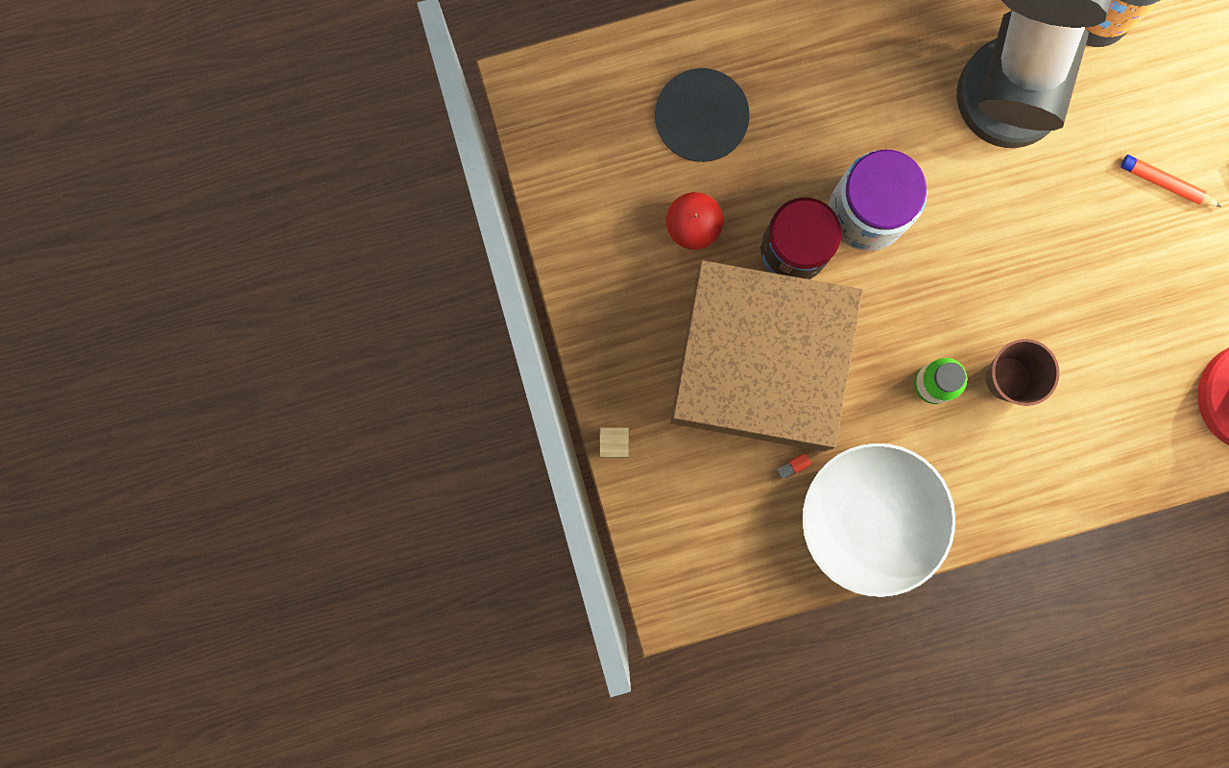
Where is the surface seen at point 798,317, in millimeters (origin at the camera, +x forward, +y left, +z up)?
(1738, -188, 68)

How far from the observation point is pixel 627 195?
6.060 ft

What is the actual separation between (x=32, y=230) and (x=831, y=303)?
4.257ft

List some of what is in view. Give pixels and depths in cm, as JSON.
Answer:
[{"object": "bottle", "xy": [940, 381], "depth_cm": 174.0}, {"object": "cup", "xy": [1024, 372], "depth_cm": 182.7}]

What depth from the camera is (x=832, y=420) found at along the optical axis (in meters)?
1.729

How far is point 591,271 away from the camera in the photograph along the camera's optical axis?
1.841 metres

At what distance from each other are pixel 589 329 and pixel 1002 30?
1.741 ft

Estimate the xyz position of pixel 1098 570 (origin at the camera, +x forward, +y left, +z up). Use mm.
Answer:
(2428, -691, -266)

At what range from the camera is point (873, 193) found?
171.3cm

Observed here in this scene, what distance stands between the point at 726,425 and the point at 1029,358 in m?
0.342

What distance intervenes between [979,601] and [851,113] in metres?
0.871

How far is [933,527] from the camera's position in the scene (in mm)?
1797

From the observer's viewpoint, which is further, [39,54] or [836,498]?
[39,54]

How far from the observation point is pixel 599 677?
2.416 metres

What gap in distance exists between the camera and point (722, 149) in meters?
1.847

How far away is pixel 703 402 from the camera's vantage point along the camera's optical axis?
1.731 meters

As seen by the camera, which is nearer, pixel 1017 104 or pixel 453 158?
pixel 1017 104

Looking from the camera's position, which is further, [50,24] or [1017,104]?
[50,24]
